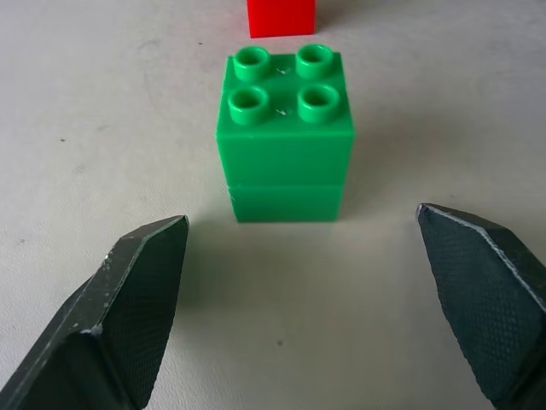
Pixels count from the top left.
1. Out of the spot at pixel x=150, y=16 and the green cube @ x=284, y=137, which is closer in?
green cube @ x=284, y=137
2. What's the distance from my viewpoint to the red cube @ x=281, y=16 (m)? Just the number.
0.146
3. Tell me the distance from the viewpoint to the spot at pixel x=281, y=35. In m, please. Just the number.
0.153
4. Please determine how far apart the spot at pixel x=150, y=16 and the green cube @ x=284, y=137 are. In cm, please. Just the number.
14.1
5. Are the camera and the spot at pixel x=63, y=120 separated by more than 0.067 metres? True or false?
True
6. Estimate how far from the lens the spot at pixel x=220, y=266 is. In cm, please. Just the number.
9.7
